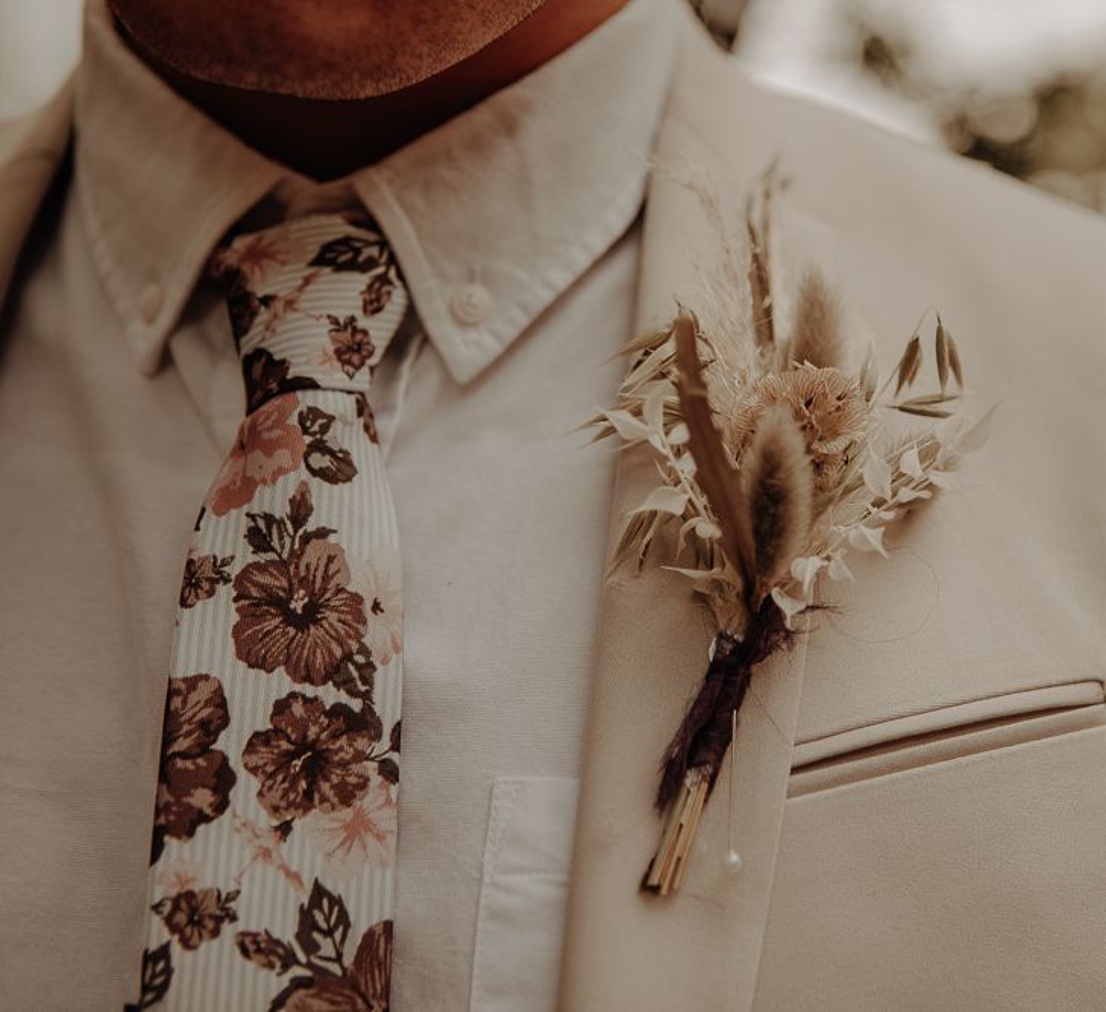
Q1. depth check: the dried leaf at (712, 452) vs the tie knot, which is farther
A1. The tie knot.

Q2. The dried leaf at (712, 452) and the jacket pocket at (947, 733): distance in m?
A2. 0.104 m.

Q3. Where along the depth axis is the jacket pocket at (947, 733), counting from the camera in m?
A3. 0.355 m.

Q4. Can you estimate how long the dried leaf at (712, 452) is in m?
A4. 0.057 m.

